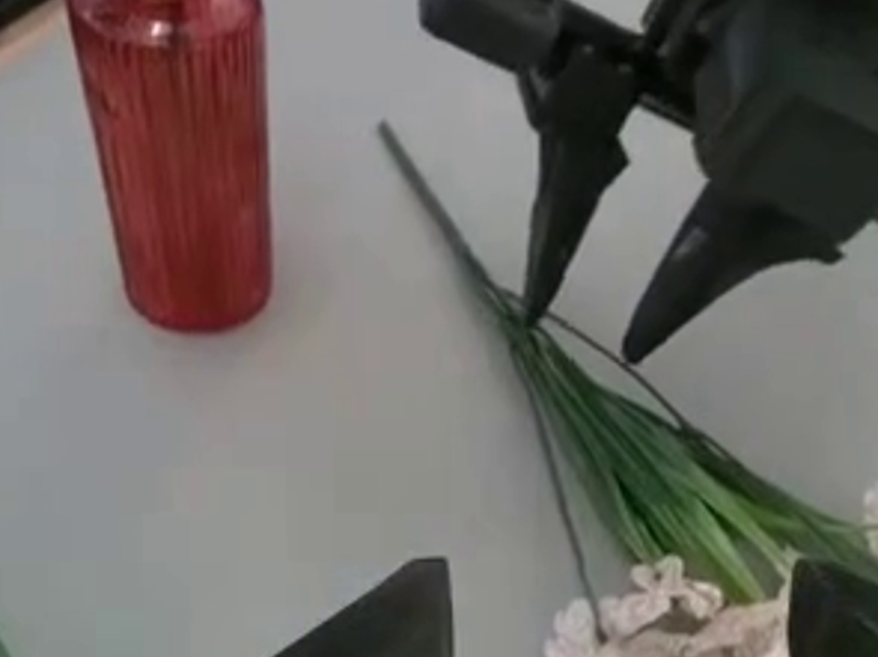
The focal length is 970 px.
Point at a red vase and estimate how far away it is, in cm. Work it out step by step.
Location: (162, 4)
Edges: (90, 116), (263, 107)
Size in the image = sqrt((263 - 90)^2 + (116 - 107)^2) = 173 px
Real size: about 4.8 cm
Distance = focal length * real size / size in the image = 970 * 4.8 / 173 = 26.9 cm
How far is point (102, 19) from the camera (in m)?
0.25
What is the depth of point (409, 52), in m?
0.46
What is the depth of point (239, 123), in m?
0.28
